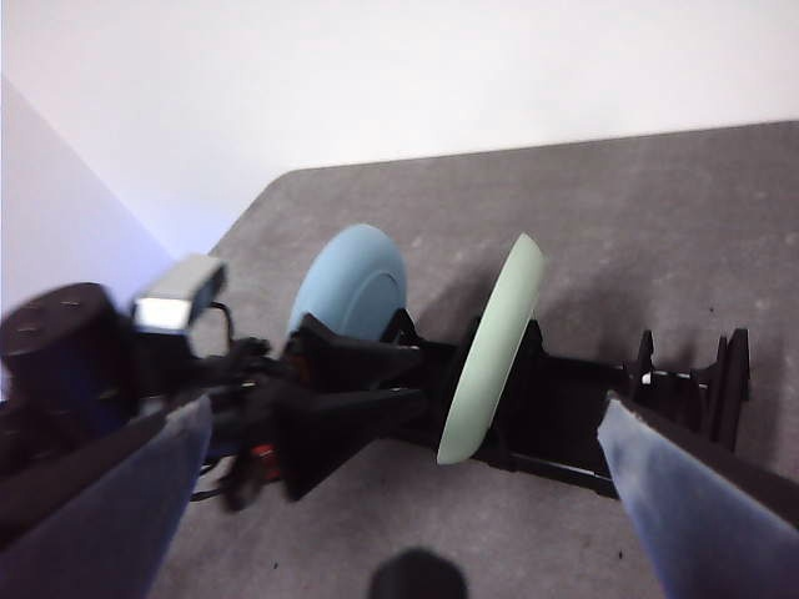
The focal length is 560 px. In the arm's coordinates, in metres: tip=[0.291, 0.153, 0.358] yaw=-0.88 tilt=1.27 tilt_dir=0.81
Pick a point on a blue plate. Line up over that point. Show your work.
Blue plate: pixel (353, 287)
Going straight down, the gripper lands: below the picture
Offset right in the picture: about -0.110 m
Offset up in the picture: about 0.289 m
Picture right, in the arm's axes = (cos(yaw), sin(yaw)) = (cos(-0.88), sin(-0.88)) = (0.637, -0.771)
Picture up, in the arm's axes = (-sin(yaw), cos(yaw)) = (0.771, 0.637)
Move = offset right * picture right + offset up * picture up = -0.110 * (0.637, -0.771) + 0.289 * (0.771, 0.637) = (0.153, 0.269) m
New position = tip + move = (0.291, 0.153) + (0.153, 0.269) = (0.444, 0.422) m
Distance to move = sqrt(0.153^2 + 0.269^2) = 0.309 m
Lined up already (within 0.02 m)? 0.309 >= 0.02, so no
